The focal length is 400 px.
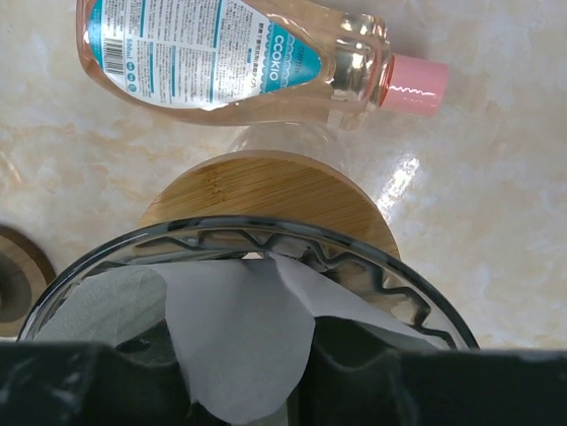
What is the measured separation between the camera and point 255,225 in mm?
116

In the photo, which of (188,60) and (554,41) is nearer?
(188,60)

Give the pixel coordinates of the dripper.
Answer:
(355, 263)

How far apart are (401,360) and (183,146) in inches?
10.35

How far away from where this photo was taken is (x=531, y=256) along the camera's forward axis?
0.941ft

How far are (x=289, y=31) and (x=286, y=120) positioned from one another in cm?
5.1

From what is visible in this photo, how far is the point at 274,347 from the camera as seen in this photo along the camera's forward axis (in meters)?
0.08

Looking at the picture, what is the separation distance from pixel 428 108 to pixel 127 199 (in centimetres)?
21.6

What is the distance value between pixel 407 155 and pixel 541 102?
86mm

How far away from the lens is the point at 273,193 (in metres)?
0.14

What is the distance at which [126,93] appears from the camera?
0.22m

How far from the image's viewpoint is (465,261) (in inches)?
11.49

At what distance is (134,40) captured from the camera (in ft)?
0.68

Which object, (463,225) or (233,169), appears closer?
(233,169)

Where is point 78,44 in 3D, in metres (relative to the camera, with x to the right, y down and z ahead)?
(-0.112, -0.092, 0.211)

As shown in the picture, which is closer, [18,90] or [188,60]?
[188,60]

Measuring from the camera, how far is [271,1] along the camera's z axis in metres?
0.20

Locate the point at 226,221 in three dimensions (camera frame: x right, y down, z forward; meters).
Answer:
(-0.017, 0.003, 0.116)
